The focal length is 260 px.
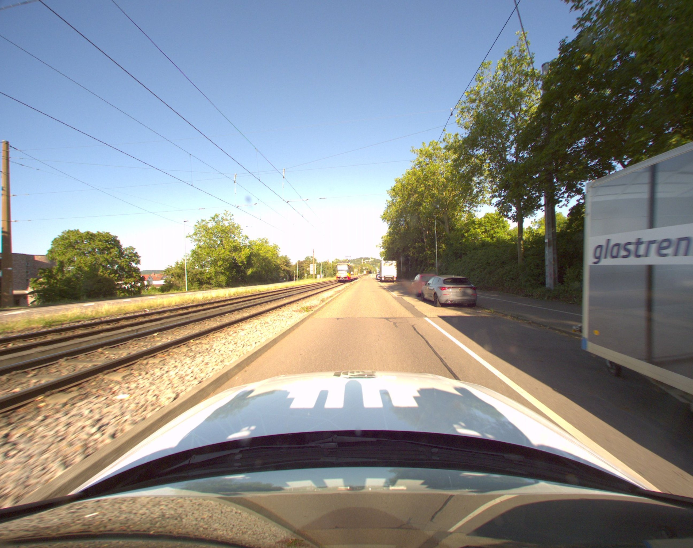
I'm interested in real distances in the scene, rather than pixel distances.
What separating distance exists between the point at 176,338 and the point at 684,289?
297 inches

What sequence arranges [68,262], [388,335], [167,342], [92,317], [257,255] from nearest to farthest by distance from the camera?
[167,342]
[388,335]
[92,317]
[68,262]
[257,255]

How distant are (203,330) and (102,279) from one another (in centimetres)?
2775

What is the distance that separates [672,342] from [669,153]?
67.4 inches

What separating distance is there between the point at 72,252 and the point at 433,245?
50.0 m

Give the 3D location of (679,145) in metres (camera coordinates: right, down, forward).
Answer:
(2.91, -1.11, 2.30)

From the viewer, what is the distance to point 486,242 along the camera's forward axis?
2622 centimetres

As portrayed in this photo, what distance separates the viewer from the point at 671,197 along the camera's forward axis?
2.39 m

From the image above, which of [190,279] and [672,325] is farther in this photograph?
[190,279]

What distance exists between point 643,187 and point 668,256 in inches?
29.3

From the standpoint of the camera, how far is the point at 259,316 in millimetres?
9204

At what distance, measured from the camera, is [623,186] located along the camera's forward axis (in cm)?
284

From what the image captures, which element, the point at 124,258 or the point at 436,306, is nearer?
the point at 436,306

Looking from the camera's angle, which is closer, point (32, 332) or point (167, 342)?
point (167, 342)

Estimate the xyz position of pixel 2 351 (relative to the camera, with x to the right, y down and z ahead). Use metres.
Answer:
(-6.80, 1.51, 5.04)

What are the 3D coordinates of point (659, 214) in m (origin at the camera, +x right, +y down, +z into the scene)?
(2.94, -0.55, 2.47)

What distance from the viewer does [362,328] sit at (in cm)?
712

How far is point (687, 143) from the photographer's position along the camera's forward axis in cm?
225

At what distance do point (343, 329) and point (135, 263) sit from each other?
4848cm

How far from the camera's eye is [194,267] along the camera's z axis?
44.8 m

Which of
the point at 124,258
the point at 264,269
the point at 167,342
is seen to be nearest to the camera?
the point at 167,342

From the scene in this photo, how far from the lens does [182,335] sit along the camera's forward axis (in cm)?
655

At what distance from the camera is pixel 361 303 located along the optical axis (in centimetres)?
1328
